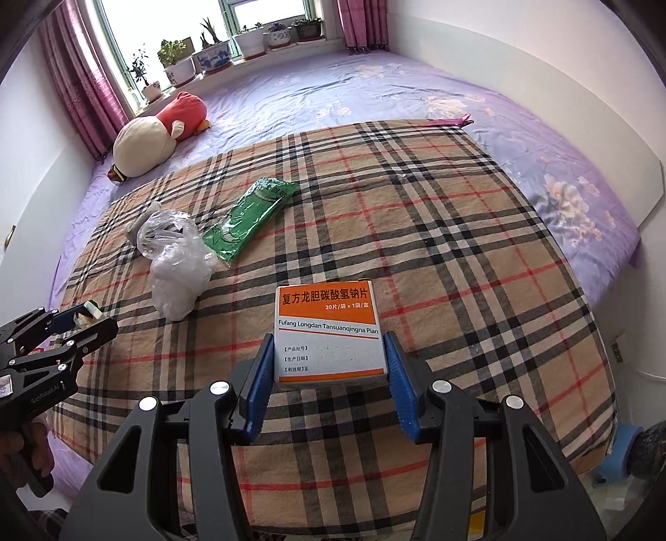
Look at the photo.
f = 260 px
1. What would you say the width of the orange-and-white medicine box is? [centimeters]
4.8 centimeters
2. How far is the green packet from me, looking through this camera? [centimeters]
19.0 centimeters
